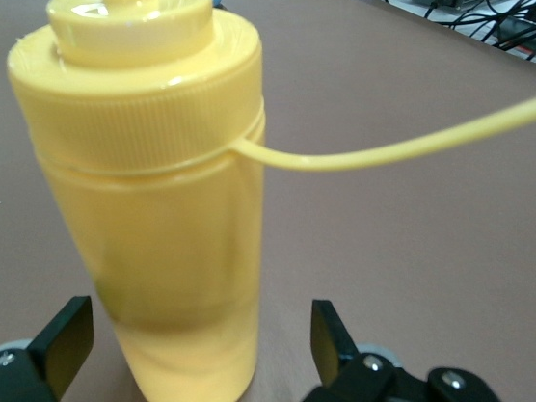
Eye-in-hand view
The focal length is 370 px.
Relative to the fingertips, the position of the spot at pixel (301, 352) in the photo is lower.
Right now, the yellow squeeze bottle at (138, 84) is 11.9 centimeters from the gripper tips.
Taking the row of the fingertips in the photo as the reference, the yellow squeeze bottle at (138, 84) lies above it.
